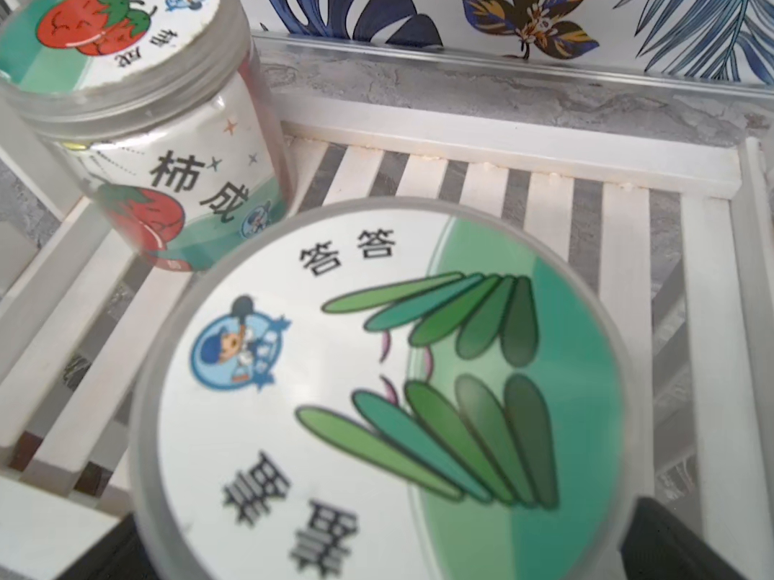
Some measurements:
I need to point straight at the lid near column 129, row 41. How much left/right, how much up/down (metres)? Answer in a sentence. For the TCP to aim directly at the lid near column 129, row 41, the required in-plane correction is 0.089 meters to the left and 0.075 meters up.
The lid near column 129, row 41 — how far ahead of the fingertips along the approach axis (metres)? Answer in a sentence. The forward offset of the lid near column 129, row 41 from the gripper's fingertips along the gripper's pointing direction is 0.103 meters.
